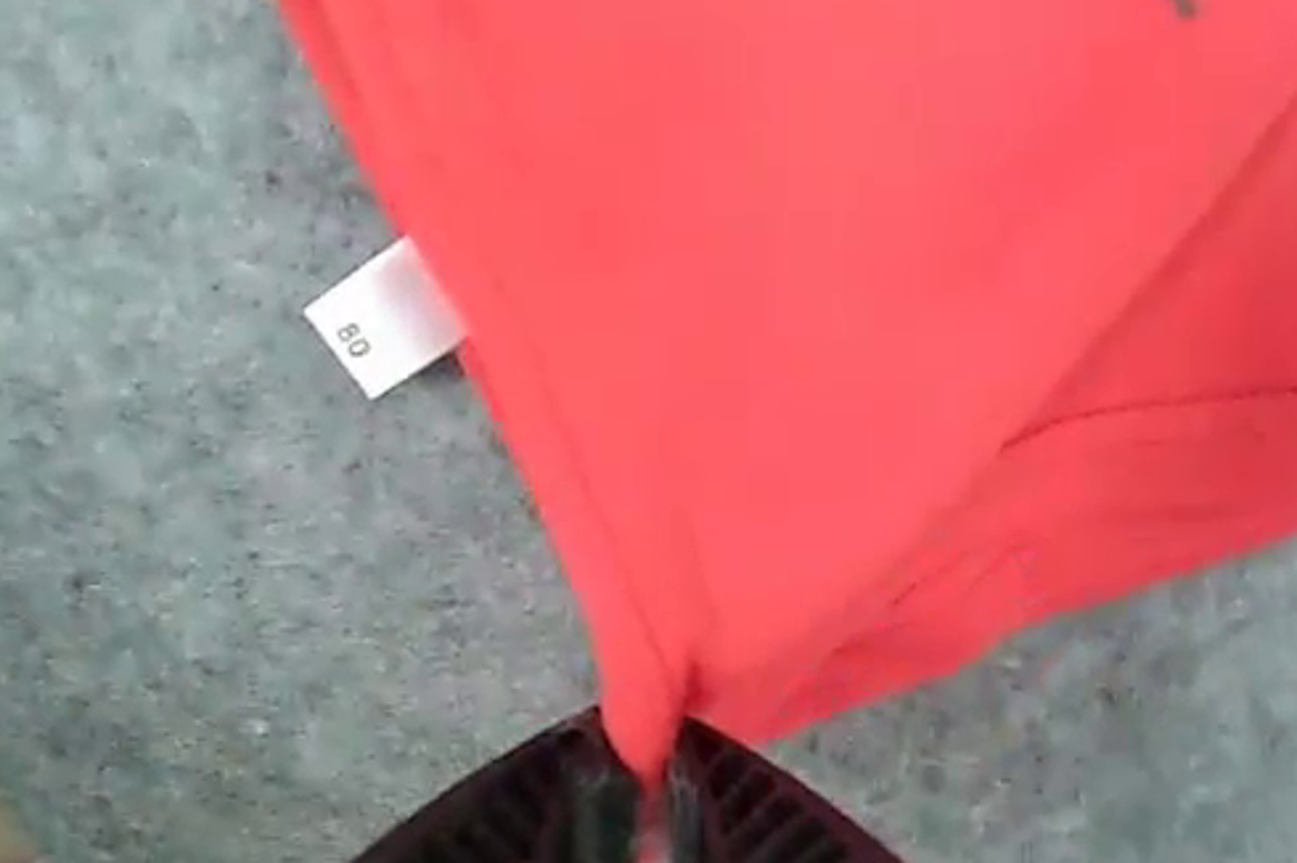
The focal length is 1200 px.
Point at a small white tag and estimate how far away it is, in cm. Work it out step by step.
Position in the image: (374, 316)
Opposite edges: (352, 271), (424, 369)
Apparent size = √((424 - 352)² + (369 - 271)²) = 122 px
Real size ≈ 1.6 cm
Distance from the camera = focal length · real size / apparent size = 1200 · 1.6 / 122 = 15.7 cm
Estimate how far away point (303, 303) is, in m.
0.17
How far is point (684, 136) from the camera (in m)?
0.14
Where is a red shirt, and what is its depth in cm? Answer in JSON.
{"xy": [917, 260], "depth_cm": 15.1}
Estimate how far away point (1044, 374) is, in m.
0.16
